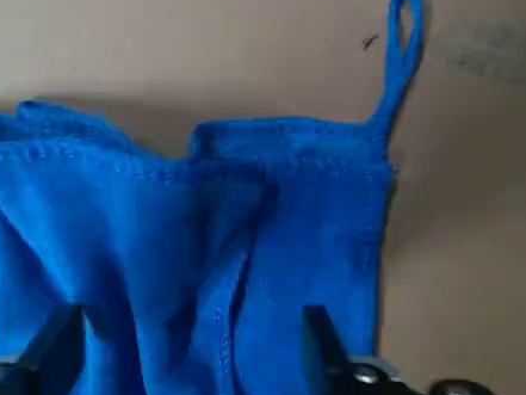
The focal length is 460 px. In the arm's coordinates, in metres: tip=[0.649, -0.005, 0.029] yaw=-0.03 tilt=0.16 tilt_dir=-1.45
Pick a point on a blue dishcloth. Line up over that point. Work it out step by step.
Blue dishcloth: pixel (184, 259)
Where the gripper would land: (196, 306)
Error right in the image ≈ -0.003 m
Error up in the image ≈ 0.023 m
Image right, in the arm's axes = (cos(yaw), sin(yaw)) = (cos(-0.03), sin(-0.03)) = (1.000, -0.030)
Image up, in the arm's axes = (-sin(yaw), cos(yaw)) = (0.030, 1.000)
Move = error right * image right + error up * image up = -0.003 * (1.000, -0.030) + 0.023 * (0.030, 1.000) = (-0.002, 0.023) m
Goal = tip + move = (0.649, -0.005) + (-0.002, 0.023) = (0.647, 0.018) m
Distance to move = sqrt((-0.002)^2 + 0.023^2) = 0.023 m
Lined up to begin with (within 0.02 m)? 0.023 >= 0.02, so no
